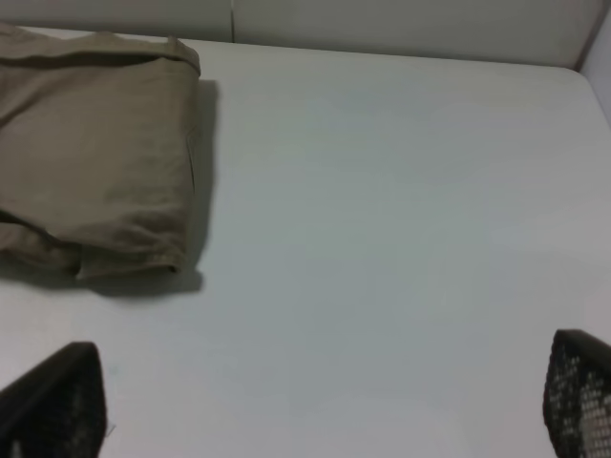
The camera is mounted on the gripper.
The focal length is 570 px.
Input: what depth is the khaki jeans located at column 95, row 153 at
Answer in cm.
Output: About 48.2 centimeters
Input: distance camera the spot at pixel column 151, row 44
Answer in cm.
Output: About 56.7 centimeters
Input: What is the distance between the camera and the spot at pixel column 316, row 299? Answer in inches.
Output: About 17.4 inches
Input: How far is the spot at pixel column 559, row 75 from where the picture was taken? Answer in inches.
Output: About 26.5 inches
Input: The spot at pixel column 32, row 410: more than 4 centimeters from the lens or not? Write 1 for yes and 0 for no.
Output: 1
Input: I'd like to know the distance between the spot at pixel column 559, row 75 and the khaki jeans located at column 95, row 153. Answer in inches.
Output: About 20.5 inches
